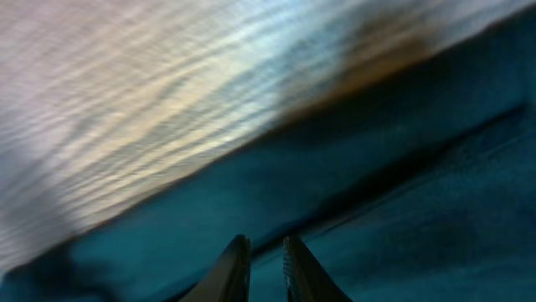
the garment seen at column 427, row 242 L/R of the gripper	right
the garment seen at column 427, row 242 ahead of fingertips along the gripper's pointing direction (meters)	0.03
